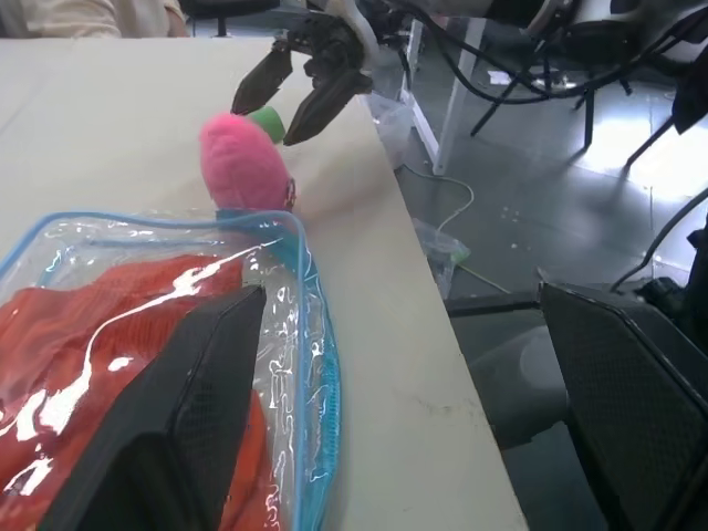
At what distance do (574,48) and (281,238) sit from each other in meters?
0.273

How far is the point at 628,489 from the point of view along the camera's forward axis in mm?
69

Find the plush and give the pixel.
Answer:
(242, 166)

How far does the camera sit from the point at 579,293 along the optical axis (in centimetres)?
8.7

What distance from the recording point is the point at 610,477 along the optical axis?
72mm

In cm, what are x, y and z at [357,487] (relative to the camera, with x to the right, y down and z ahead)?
(0.3, 11.3, 22.3)

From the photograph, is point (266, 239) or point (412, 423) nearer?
point (412, 423)

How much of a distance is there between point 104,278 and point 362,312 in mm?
167

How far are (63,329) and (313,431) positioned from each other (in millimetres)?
151

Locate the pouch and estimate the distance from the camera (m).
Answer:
(315, 344), 0.277 m

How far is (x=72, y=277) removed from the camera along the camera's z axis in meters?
0.296

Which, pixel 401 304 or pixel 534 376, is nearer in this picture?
pixel 401 304

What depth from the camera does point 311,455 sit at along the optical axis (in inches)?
8.89

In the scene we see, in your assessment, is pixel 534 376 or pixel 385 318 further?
pixel 534 376

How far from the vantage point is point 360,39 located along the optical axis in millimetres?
325

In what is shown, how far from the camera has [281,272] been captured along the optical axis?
0.314 metres

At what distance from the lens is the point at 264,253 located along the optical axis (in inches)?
12.75

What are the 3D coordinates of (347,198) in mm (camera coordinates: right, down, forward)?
(-4, -62, 390)
